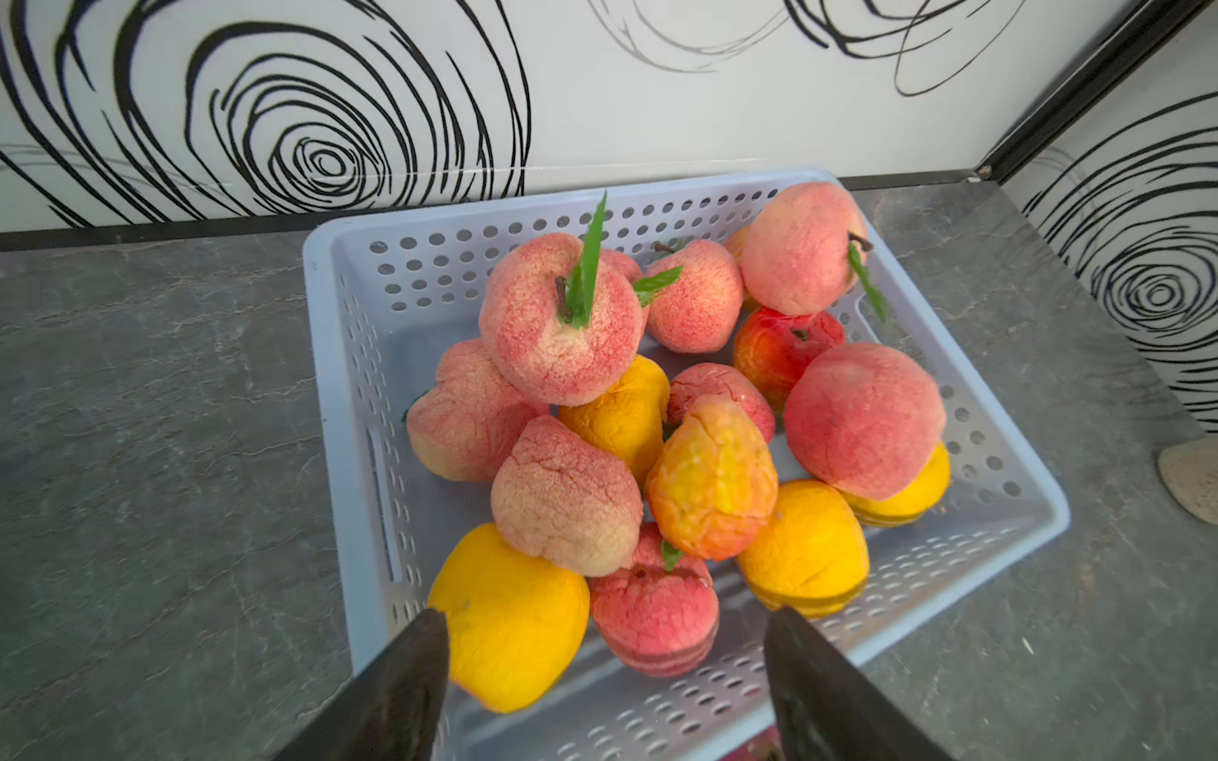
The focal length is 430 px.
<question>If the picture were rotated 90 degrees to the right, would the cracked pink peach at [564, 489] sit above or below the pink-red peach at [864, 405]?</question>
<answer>Above.</answer>
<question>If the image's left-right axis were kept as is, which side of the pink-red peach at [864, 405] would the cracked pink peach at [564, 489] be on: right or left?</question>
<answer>Left.</answer>
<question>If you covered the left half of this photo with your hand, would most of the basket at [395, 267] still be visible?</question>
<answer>No.</answer>
